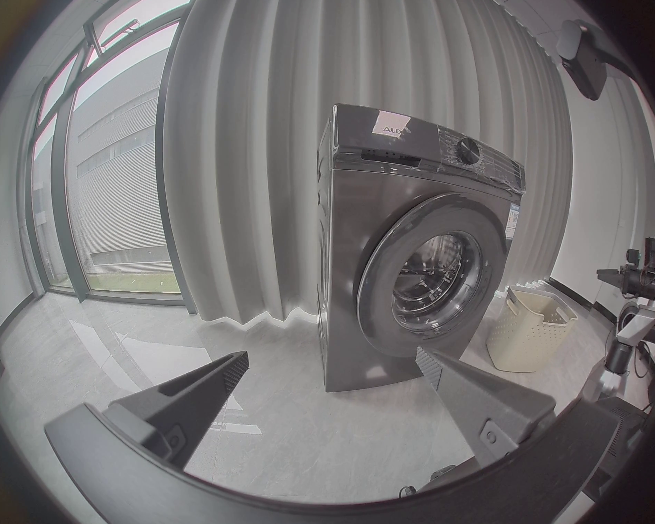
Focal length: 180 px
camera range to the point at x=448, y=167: 30 cm
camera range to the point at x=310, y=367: 69 cm
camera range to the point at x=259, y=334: 85 cm
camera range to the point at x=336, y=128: 26 cm
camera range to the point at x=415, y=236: 35 cm
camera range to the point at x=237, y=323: 92 cm
